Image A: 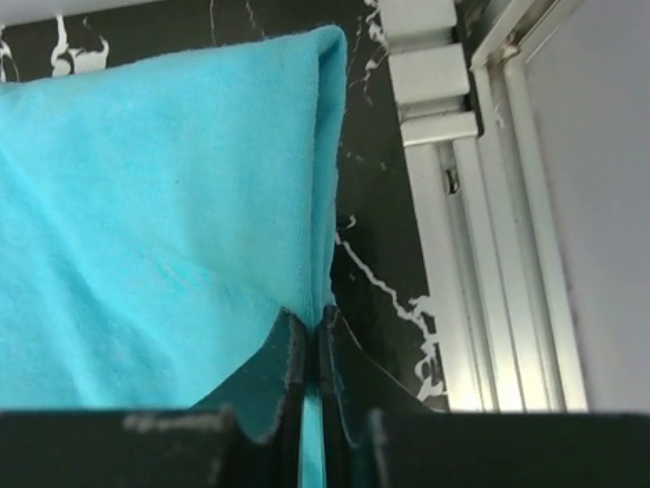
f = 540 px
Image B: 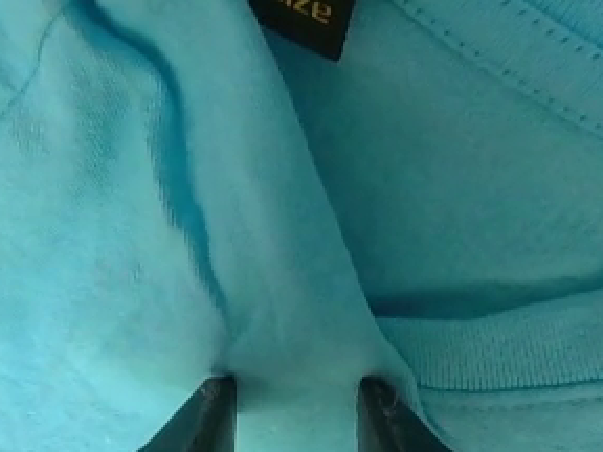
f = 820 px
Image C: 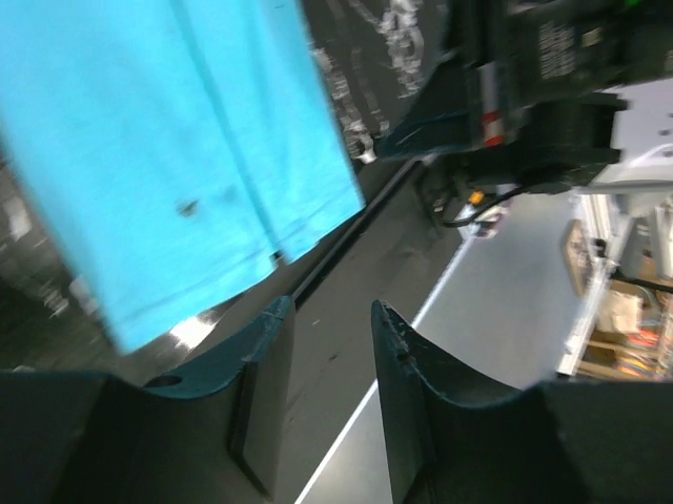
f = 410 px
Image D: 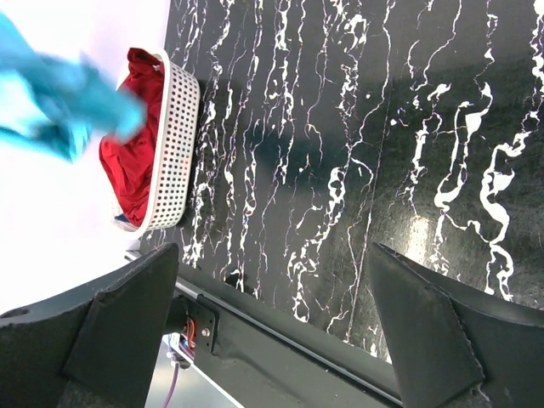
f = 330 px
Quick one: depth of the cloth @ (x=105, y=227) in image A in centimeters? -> About 17.1 cm.
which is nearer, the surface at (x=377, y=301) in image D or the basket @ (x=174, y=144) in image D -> Closer: the surface at (x=377, y=301) in image D
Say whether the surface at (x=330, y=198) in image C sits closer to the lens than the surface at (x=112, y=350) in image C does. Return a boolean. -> false
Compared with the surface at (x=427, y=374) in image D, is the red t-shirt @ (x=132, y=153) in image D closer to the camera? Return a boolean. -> false
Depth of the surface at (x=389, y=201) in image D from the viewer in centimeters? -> Roughly 36.1 cm.
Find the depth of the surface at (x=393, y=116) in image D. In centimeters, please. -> I'd estimate 36.5 cm.
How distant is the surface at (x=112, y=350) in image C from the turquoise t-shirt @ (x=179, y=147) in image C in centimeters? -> Looks like 13.0 cm.
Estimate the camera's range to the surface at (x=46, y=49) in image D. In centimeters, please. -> About 65.6 cm from the camera.
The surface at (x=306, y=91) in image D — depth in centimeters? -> That's 45.7 cm.
